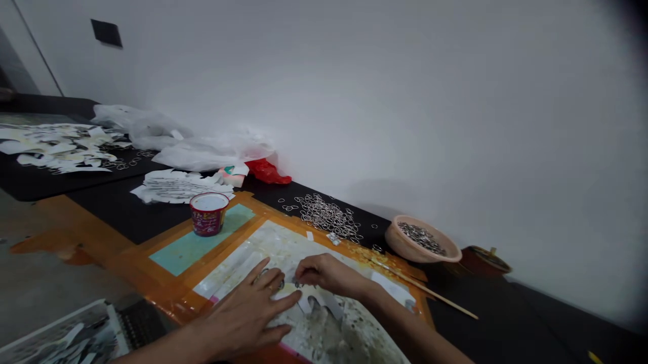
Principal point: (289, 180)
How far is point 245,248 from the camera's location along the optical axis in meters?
0.375

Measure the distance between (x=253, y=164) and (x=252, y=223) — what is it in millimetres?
317

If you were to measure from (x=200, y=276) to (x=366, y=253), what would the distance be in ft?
1.360

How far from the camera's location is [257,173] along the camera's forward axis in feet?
2.104

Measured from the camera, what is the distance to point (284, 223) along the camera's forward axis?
48.0 centimetres

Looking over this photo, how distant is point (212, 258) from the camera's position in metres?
0.335

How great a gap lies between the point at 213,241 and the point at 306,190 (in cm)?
44.1

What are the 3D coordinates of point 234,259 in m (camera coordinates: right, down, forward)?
(-0.118, 0.226, 0.345)

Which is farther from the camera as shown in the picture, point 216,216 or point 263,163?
point 263,163

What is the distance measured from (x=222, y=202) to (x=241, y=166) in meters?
0.296

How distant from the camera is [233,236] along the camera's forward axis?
0.399 m

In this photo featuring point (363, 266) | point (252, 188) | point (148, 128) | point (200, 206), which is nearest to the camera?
point (200, 206)

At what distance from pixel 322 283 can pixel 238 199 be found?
37.3 centimetres

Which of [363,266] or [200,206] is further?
[363,266]

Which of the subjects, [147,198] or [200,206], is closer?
[200,206]

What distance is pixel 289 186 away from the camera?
2.269 feet

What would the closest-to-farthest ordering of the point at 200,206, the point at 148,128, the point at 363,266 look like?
the point at 200,206
the point at 363,266
the point at 148,128

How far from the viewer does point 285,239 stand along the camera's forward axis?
0.426 m

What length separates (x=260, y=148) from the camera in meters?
0.643

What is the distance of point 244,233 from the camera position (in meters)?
0.413

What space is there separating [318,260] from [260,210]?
0.876ft

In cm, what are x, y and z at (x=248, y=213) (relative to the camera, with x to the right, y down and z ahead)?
(-12.2, 13.1, 48.3)

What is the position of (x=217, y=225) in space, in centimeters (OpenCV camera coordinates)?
(-16.2, 13.4, 36.1)
